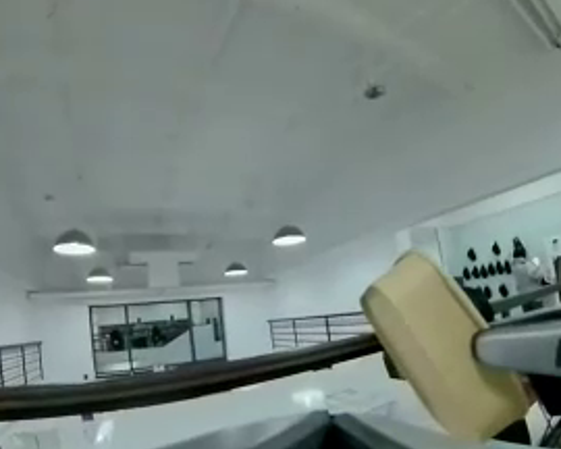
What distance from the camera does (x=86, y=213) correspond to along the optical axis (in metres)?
4.86

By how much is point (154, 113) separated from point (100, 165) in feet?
3.95

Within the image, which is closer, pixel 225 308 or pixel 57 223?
pixel 57 223

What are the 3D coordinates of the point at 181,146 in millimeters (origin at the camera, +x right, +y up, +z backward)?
(-1278, 1006, -4035)

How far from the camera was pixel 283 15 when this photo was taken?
8.356ft

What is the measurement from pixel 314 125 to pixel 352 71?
3.098 feet

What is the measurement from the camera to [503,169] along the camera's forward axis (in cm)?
310.5

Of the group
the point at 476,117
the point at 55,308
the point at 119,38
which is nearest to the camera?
the point at 119,38

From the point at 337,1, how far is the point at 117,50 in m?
1.98

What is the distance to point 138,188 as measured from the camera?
4657 millimetres

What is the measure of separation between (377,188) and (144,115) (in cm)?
336.5

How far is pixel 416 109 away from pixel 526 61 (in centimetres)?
148.1

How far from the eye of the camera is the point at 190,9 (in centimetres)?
239.7

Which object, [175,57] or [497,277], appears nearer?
[175,57]

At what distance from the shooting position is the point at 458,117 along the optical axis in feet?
11.62

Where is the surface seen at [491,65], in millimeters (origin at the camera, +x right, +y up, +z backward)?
(2333, 1911, -2932)

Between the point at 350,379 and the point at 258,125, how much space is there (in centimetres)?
371.8

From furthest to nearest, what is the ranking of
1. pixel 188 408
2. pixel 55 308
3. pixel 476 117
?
pixel 55 308 → pixel 476 117 → pixel 188 408

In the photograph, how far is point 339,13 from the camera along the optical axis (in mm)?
2491

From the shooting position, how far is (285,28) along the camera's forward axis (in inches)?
104.67

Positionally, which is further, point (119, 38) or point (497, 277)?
point (497, 277)

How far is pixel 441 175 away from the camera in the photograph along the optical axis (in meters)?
3.82

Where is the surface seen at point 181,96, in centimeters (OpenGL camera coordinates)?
(-107.7, 137.2, -330.1)
